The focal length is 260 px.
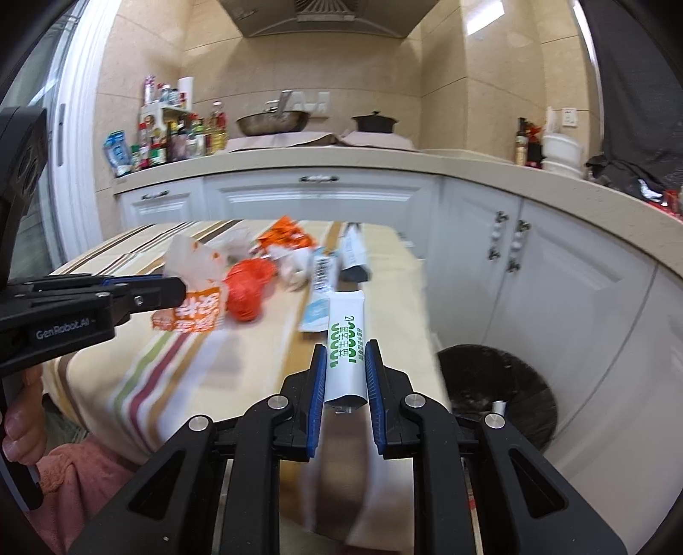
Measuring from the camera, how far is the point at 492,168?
1.606 feet

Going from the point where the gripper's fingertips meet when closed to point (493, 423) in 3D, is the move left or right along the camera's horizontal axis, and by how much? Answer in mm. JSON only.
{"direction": "right", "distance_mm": 44}

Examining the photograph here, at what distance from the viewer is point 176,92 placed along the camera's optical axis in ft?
2.38

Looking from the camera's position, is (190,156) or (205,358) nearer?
(205,358)

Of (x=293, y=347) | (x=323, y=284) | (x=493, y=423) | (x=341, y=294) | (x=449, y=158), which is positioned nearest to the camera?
(x=493, y=423)

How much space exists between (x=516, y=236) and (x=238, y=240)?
1.654ft

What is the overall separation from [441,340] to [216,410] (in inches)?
33.43

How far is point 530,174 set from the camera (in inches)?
14.45

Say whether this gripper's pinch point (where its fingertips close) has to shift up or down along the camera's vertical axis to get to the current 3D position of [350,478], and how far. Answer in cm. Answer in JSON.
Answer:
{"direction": "down", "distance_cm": 6.2}

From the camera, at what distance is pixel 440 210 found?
83.0 centimetres

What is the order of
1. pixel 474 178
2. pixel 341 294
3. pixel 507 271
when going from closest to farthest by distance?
pixel 341 294, pixel 507 271, pixel 474 178

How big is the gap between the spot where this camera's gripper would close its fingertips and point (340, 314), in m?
0.03

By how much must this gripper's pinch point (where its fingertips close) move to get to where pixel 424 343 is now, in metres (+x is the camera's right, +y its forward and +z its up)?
(0.065, 0.079, -0.011)

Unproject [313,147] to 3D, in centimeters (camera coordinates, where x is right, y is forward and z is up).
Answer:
(-9.2, 69.5, 41.6)

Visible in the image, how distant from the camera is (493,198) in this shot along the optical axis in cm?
53.2

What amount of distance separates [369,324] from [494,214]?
1.656 feet

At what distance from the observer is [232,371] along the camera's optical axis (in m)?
0.17

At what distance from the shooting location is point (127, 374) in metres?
0.15

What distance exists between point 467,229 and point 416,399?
27.96 inches

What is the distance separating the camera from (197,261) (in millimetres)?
144

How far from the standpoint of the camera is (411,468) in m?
0.11

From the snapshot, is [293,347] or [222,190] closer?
[293,347]

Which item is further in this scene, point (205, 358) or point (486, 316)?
point (486, 316)

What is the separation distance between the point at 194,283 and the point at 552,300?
0.53m

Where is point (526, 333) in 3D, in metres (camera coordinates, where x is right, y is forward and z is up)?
(0.377, 0.444, -0.095)

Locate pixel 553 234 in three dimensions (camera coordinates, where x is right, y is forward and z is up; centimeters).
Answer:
(38.2, 36.2, 9.7)

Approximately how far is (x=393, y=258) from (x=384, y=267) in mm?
33
